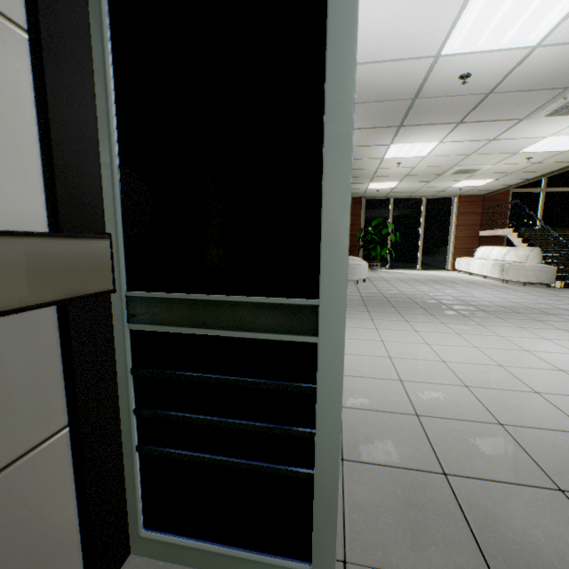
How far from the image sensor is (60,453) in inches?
31.0

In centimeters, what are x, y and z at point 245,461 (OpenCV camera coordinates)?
(-13, 58, 92)

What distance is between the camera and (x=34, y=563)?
73 centimetres

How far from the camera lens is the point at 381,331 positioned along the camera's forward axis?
375cm

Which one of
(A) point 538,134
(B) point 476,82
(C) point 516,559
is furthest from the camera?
(A) point 538,134

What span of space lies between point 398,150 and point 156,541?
7.55m

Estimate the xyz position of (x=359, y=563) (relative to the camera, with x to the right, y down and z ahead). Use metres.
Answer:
(0.27, 0.99, 1.01)

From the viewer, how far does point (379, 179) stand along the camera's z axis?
31.1 feet

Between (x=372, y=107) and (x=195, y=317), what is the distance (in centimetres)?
495

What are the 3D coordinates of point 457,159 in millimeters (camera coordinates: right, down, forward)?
(4395, -3175, 7230)

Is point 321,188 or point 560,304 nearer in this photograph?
point 321,188

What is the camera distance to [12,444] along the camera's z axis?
26.3 inches

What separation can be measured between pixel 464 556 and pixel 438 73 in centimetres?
468

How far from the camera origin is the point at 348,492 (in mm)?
1301

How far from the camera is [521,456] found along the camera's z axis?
1.54 metres

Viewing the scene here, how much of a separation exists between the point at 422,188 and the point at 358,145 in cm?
608

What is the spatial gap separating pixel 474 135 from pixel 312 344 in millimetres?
6817

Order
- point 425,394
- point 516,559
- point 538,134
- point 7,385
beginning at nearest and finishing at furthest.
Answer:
point 7,385, point 516,559, point 425,394, point 538,134

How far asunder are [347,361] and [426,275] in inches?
373

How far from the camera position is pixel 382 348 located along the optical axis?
3.13m

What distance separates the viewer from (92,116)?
81cm

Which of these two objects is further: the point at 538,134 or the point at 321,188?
the point at 538,134

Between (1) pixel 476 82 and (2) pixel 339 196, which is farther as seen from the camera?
(1) pixel 476 82
